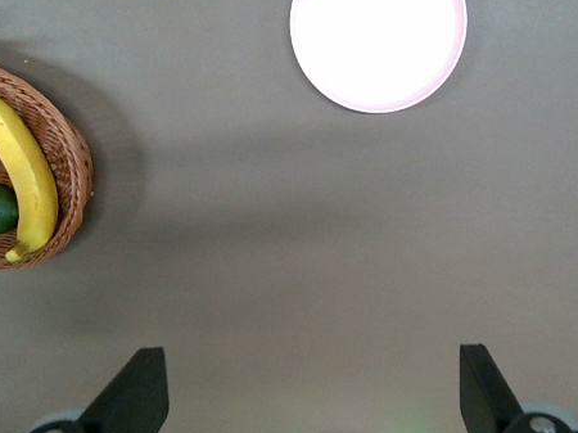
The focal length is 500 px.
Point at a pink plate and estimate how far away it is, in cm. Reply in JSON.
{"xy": [378, 19], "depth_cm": 56.5}
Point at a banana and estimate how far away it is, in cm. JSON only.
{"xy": [21, 175], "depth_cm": 58.5}
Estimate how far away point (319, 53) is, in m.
0.574
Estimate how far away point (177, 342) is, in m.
0.688
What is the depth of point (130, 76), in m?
0.606
